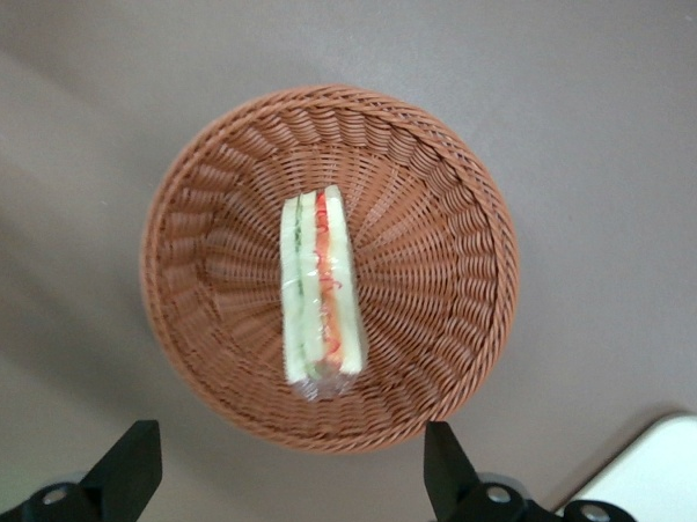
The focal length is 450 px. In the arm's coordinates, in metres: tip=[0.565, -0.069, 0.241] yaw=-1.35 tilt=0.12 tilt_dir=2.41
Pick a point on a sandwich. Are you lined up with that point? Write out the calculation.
Sandwich: at (323, 291)
Spot straight below the gripper: (330, 314)
Error right in the picture ≈ -0.005 m
Error up in the picture ≈ 0.013 m
Picture right, in the arm's axes = (cos(yaw), sin(yaw)) = (cos(-1.35), sin(-1.35)) = (0.219, -0.976)
Picture up, in the arm's axes = (-sin(yaw), cos(yaw)) = (0.976, 0.219)
Move = error right * picture right + error up * picture up = -0.005 * (0.219, -0.976) + 0.013 * (0.976, 0.219) = (0.012, 0.008) m
Goal = tip + move = (0.565, -0.069) + (0.012, 0.008) = (0.577, -0.061) m
Distance to move = sqrt(0.012^2 + 0.008^2) = 0.014 m
Lined up (within 0.02 m)? 0.014 < 0.02, so yes
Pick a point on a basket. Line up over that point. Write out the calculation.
Basket: at (442, 232)
Spot straight below the gripper: (330, 314)
Error right in the picture ≈ 0.085 m
Error up in the picture ≈ 0.042 m
Picture right, in the arm's axes = (cos(yaw), sin(yaw)) = (cos(-1.35), sin(-1.35)) = (0.219, -0.976)
Picture up, in the arm's axes = (-sin(yaw), cos(yaw)) = (0.976, 0.219)
Move = error right * picture right + error up * picture up = 0.085 * (0.219, -0.976) + 0.042 * (0.976, 0.219) = (0.060, -0.074) m
Goal = tip + move = (0.565, -0.069) + (0.060, -0.074) = (0.625, -0.143) m
Distance to move = sqrt(0.060^2 + (-0.074)^2) = 0.095 m
Already lined up (within 0.02 m)? 0.095 >= 0.02, so no
